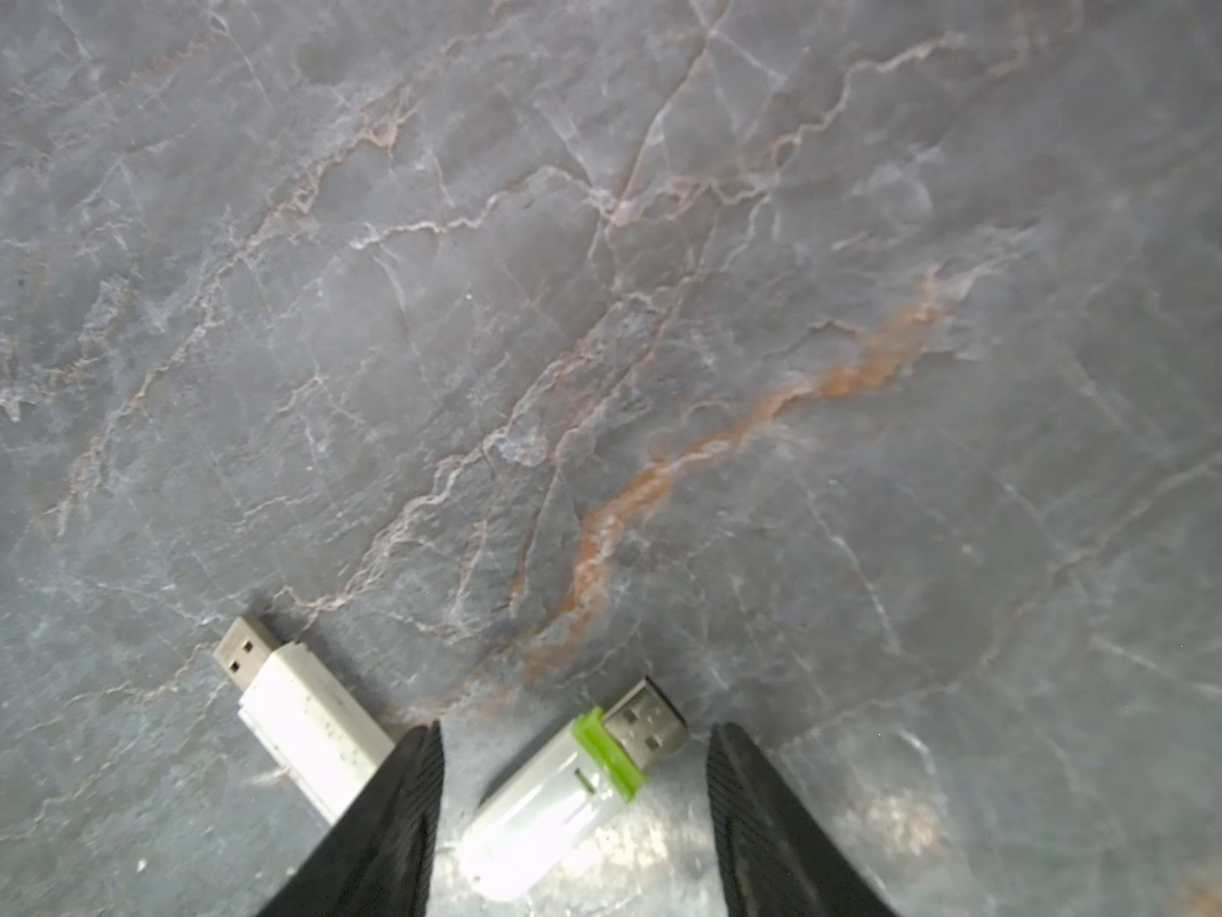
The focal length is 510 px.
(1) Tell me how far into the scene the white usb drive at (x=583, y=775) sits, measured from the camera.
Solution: I'd say 9.8 cm.
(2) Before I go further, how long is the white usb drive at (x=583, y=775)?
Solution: close to 5.3 cm
